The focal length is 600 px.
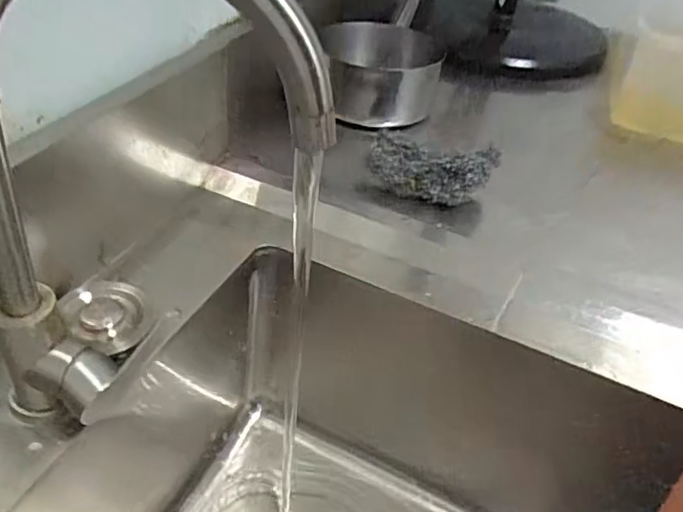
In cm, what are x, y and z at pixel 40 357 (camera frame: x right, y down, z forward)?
(-20.5, 6.9, 39.2)

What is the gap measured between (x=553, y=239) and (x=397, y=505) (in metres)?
0.351

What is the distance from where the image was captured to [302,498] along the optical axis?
70.0cm

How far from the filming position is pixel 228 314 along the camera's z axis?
67.0 centimetres

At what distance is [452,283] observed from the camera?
0.589 metres

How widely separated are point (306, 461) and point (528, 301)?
33.2 centimetres

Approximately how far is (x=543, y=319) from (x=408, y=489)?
28.8 centimetres

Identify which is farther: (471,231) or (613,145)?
(613,145)

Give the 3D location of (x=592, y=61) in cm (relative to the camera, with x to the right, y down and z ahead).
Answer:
(44.1, -34.4, 111.0)

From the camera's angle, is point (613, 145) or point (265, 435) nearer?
point (265, 435)

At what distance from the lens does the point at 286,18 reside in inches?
10.39

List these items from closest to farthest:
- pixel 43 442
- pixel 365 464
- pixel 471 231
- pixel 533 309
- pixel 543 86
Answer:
pixel 43 442
pixel 533 309
pixel 471 231
pixel 365 464
pixel 543 86

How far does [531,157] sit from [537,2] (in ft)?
1.922

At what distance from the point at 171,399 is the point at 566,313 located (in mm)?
478

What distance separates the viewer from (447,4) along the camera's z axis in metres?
1.079

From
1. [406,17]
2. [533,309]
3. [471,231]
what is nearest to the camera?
[533,309]

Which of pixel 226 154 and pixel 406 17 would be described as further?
pixel 406 17

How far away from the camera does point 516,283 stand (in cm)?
59.7

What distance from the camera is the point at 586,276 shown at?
63.1 centimetres

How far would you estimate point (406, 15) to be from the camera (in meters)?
1.209

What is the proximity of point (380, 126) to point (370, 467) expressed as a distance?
0.439 m

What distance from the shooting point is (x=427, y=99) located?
100.8 centimetres

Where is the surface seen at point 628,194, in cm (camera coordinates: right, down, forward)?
(34.9, -7.6, 77.5)
